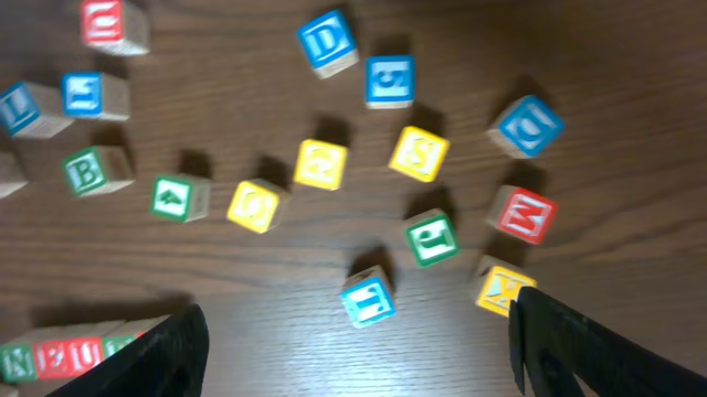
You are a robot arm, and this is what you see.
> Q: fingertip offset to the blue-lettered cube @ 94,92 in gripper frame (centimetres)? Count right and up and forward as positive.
-18.8, +3.3, +19.5
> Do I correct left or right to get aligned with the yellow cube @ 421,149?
right
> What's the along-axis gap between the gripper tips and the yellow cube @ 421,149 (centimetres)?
16.0
